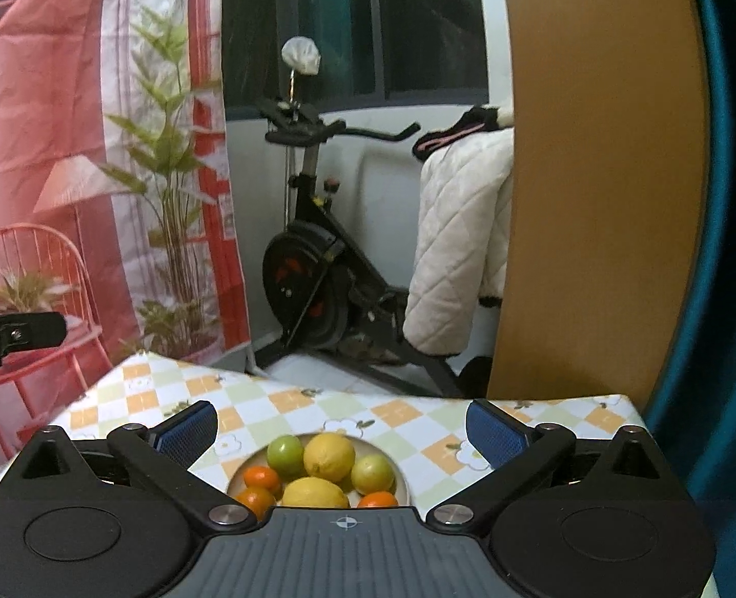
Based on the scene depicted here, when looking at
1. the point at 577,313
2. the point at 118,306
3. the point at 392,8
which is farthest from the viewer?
the point at 392,8

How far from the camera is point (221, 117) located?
3.328 ft

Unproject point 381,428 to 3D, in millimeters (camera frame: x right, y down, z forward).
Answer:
(19, 172, 492)

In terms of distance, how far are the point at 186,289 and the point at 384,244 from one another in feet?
2.539

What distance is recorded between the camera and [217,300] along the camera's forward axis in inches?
46.06

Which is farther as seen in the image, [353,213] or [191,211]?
[353,213]

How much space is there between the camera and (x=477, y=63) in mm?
1132

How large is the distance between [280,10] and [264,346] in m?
1.642

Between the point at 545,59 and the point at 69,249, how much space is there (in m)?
1.099

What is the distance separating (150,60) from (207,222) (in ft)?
1.760

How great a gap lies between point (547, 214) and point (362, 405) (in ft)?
1.321

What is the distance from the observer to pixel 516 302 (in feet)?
2.026

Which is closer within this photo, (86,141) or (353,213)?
(86,141)

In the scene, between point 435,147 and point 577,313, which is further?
point 435,147

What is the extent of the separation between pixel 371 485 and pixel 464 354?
1.062 metres

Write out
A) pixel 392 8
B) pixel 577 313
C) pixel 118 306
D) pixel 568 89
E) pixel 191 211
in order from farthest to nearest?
pixel 392 8, pixel 191 211, pixel 118 306, pixel 577 313, pixel 568 89

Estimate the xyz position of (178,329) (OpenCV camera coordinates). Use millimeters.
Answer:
(-586, 93, 1084)

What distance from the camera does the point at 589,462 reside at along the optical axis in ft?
0.236

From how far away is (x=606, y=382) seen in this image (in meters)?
0.545

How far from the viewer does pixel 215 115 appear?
996 mm

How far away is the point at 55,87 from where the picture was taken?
23.44 inches

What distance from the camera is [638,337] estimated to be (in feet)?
1.607

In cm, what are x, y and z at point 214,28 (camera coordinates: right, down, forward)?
(-45.2, -84.1, 88.8)
